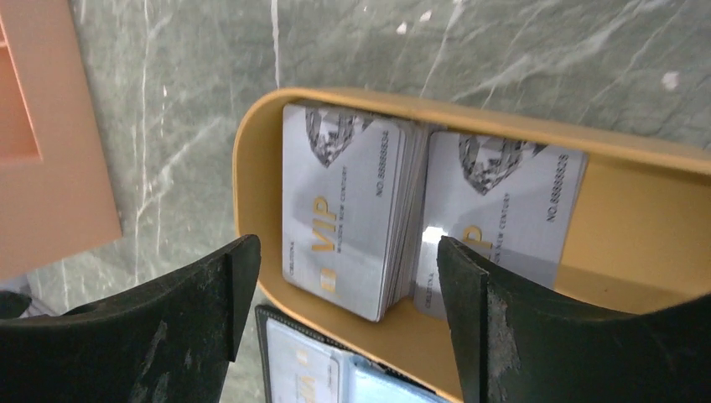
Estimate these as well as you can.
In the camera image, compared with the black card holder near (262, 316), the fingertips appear higher.
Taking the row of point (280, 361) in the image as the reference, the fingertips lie above it.
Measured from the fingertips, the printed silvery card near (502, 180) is 0.07 m away.
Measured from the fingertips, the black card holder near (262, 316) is 0.13 m away.
